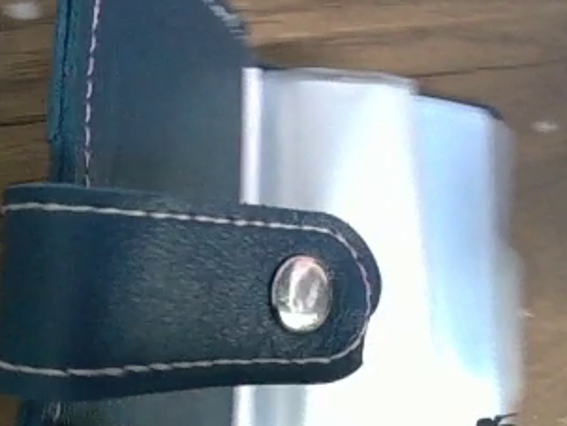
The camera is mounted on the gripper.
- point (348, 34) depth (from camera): 0.186 m
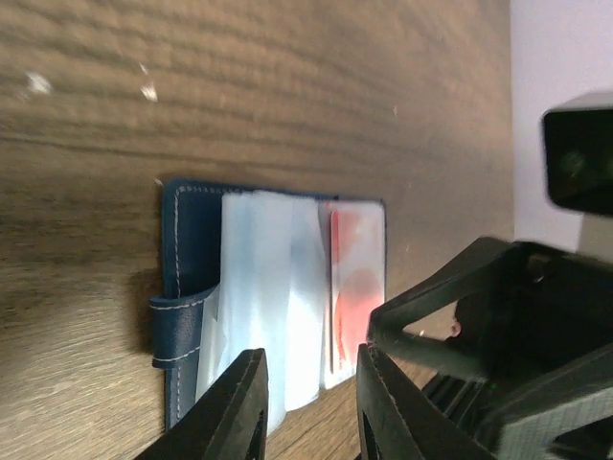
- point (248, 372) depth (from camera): 0.077 m
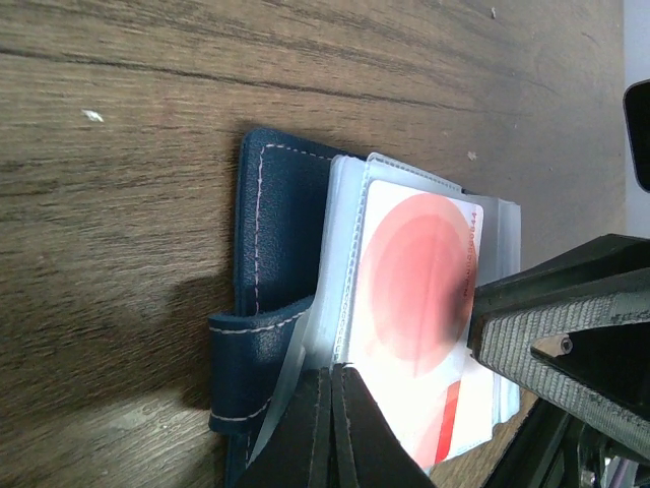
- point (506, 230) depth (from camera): 0.174 m
